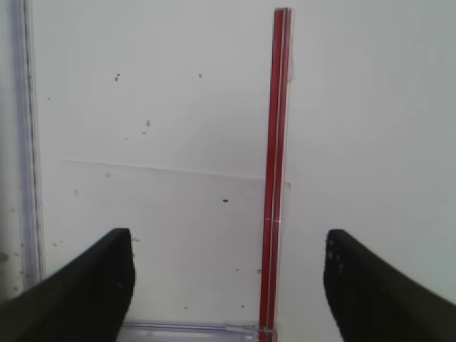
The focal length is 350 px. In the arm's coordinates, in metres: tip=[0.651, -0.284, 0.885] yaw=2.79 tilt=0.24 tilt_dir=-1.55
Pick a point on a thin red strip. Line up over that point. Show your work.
Thin red strip: pixel (278, 171)
Going straight down, the gripper lands at: (243, 183)
Gap right in the image: about 0.023 m
Gap up in the image: about 0.008 m
Image right, in the arm's axes = (cos(yaw), sin(yaw)) = (cos(2.79), sin(2.79)) = (-0.939, 0.344)
Image up, in the arm's axes = (-sin(yaw), cos(yaw)) = (-0.344, -0.939)
Move = gap right * image right + gap up * image up = 0.023 * (-0.939, 0.344) + 0.008 * (-0.344, -0.939) = (-0.024, 0.000) m
New position = tip + move = (0.651, -0.284) + (-0.024, 0.000) = (0.627, -0.284) m
Distance to move = sqrt((-0.024)^2 + 0.000^2) = 0.024 m
Lined up before the move (within 0.02 m)? 0.024 >= 0.02, so no
